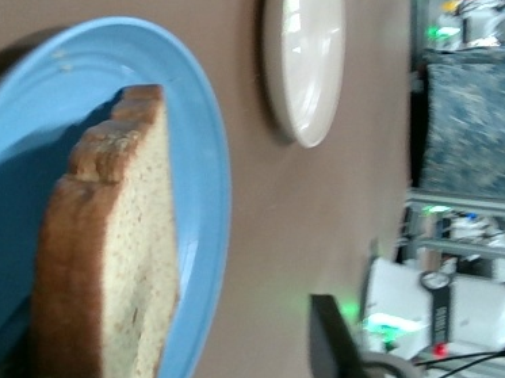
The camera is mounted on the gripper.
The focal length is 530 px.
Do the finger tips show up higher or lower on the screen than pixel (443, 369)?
Higher.

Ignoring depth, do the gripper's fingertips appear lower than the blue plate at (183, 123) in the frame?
Yes.

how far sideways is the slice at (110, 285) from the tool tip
Left: 0.7 inches.

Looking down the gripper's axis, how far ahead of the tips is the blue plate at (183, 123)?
~4.9 inches.

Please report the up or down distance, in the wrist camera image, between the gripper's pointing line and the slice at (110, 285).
Up: 0.8 inches.

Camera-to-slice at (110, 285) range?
~5.3 inches.

